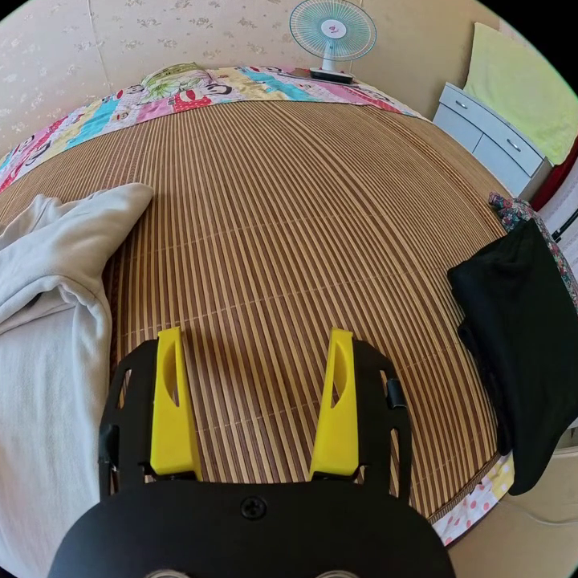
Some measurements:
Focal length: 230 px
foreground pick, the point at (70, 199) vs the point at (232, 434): The point at (232, 434)
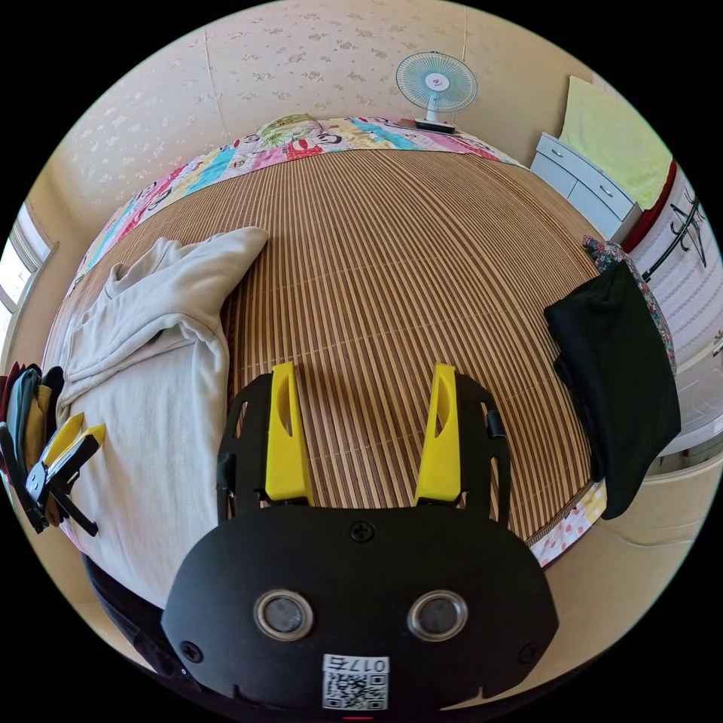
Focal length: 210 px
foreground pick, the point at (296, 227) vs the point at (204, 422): The point at (204, 422)
